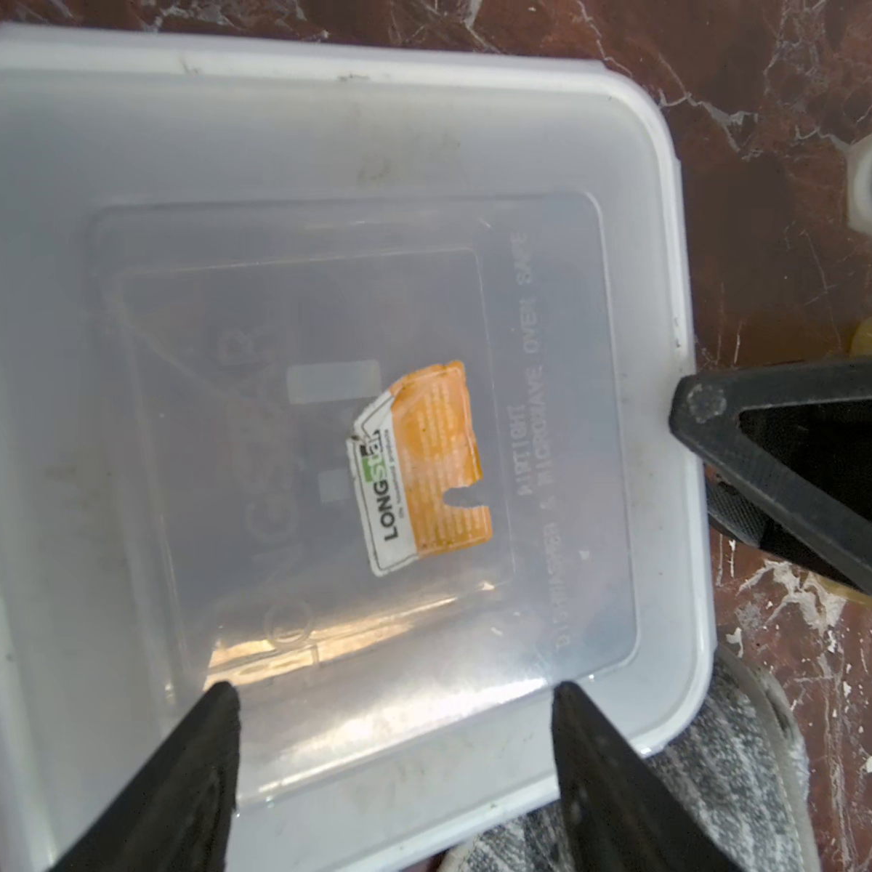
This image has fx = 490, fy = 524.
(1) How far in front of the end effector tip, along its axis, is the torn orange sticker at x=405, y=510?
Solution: Around 2.2 inches
